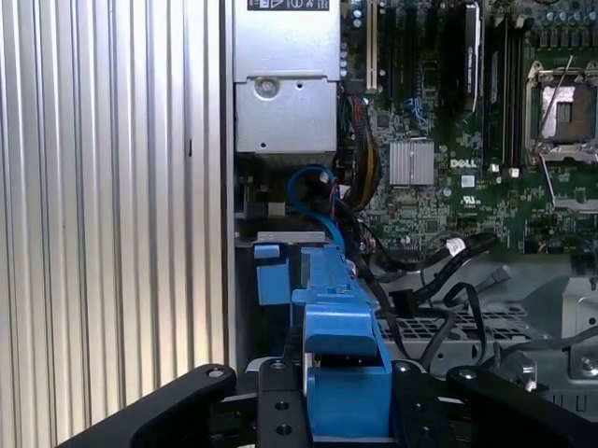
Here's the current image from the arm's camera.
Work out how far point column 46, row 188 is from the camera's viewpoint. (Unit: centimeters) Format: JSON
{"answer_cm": 39.8}
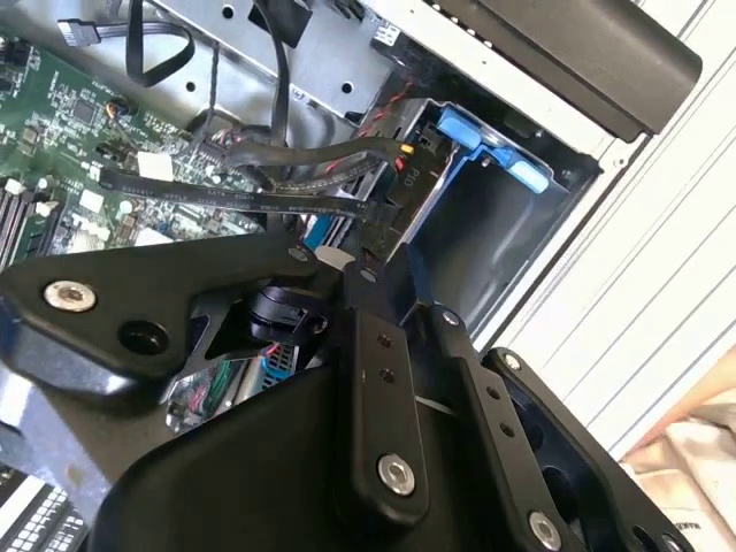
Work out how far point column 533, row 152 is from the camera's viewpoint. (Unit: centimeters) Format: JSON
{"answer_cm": 17.5}
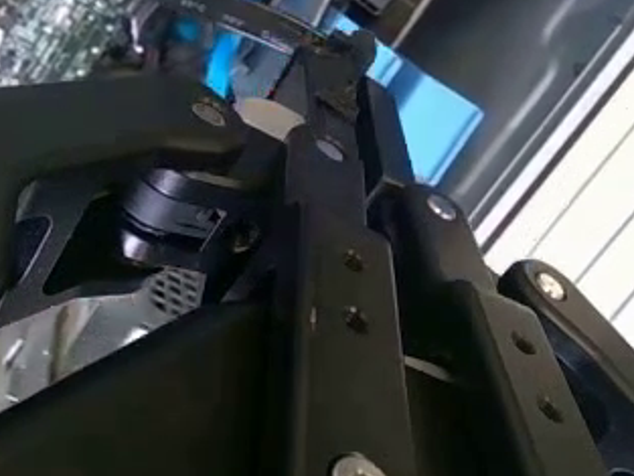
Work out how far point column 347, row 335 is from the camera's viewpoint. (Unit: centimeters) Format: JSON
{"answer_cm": 8.3}
